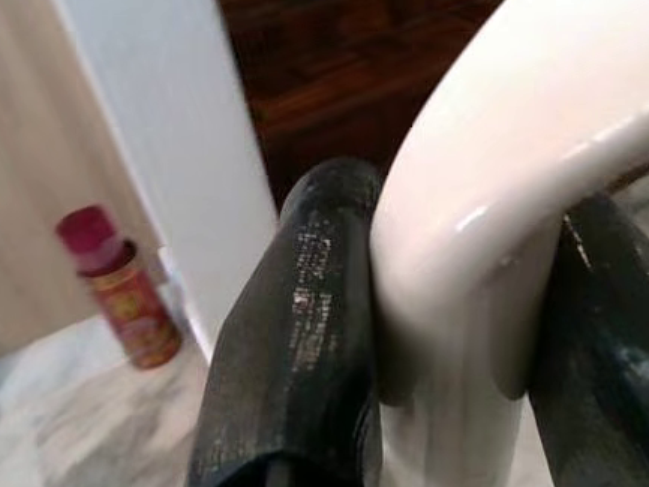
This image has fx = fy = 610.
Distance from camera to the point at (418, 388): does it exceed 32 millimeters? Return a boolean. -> true
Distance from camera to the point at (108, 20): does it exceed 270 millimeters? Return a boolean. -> true
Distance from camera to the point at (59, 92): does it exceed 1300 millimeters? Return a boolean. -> false
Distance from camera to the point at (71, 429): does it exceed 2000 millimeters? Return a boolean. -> false
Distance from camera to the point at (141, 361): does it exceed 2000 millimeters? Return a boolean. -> false
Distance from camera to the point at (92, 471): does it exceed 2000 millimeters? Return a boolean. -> false
